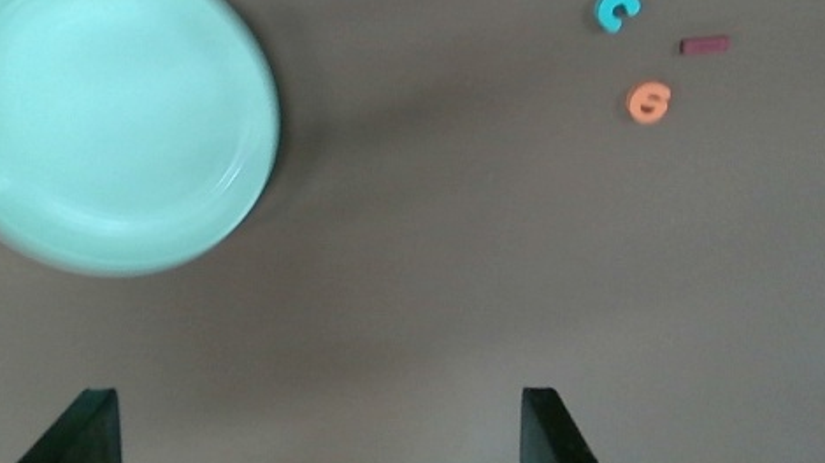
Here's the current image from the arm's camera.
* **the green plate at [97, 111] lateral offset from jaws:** 15.0 cm to the left
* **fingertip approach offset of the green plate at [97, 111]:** 24.6 cm
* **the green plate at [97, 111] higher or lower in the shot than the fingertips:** higher
